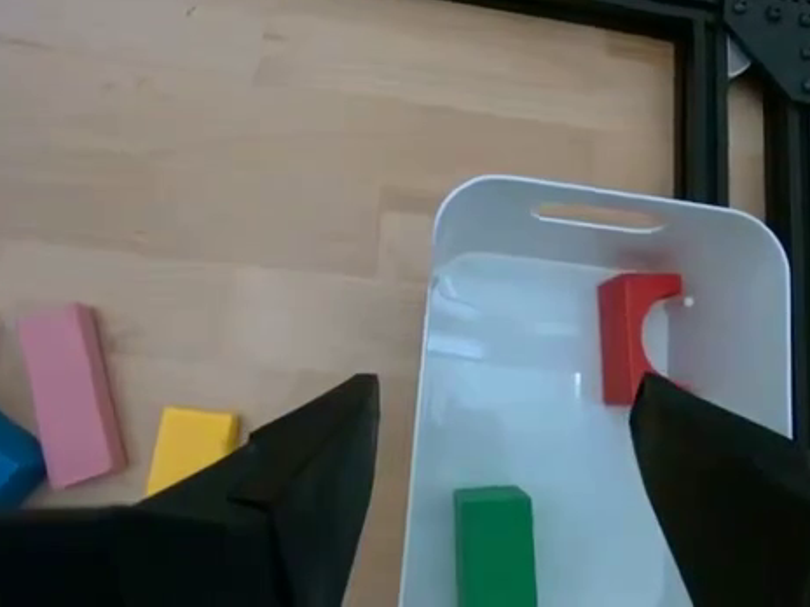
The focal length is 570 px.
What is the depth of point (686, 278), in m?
0.267
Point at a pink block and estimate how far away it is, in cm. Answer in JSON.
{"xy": [77, 421], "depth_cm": 23.3}
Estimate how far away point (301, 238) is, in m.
0.274
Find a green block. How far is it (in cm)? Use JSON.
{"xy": [496, 569], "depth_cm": 22.8}
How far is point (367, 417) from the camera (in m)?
0.091
